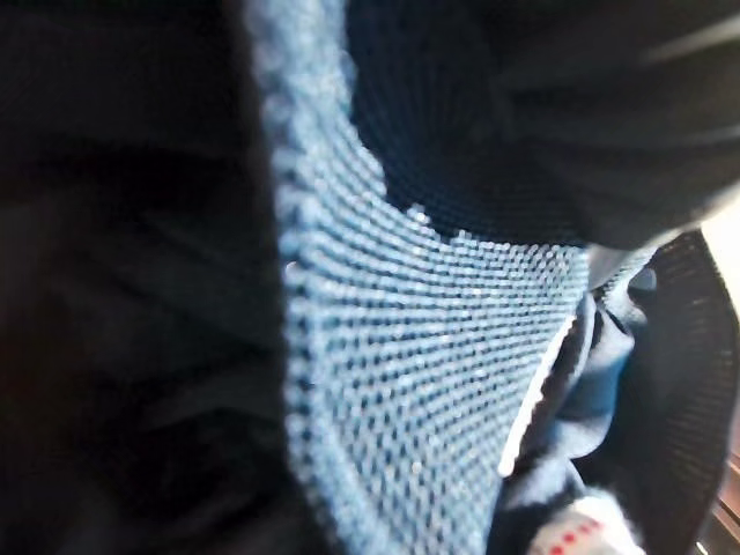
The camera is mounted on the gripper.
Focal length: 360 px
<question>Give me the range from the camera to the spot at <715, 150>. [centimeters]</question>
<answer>6.0cm.</answer>
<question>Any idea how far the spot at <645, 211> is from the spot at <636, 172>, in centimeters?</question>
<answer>1.2cm.</answer>
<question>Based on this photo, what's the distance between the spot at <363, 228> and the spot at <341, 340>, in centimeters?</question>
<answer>2.1cm.</answer>
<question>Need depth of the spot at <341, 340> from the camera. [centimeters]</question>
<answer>6.7cm.</answer>
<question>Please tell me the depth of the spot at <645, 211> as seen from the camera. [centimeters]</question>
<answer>7.8cm.</answer>
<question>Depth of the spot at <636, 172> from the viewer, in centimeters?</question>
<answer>7.0cm.</answer>
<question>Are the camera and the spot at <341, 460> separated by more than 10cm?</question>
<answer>No.</answer>
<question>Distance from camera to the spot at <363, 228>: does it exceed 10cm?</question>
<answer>No.</answer>
